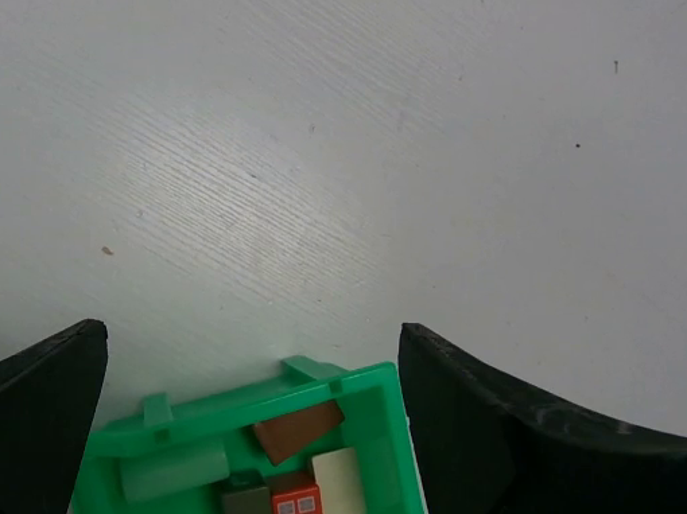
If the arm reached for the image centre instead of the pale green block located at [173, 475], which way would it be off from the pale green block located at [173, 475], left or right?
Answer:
right
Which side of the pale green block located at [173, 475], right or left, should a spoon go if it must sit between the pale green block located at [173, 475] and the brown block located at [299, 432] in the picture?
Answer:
right
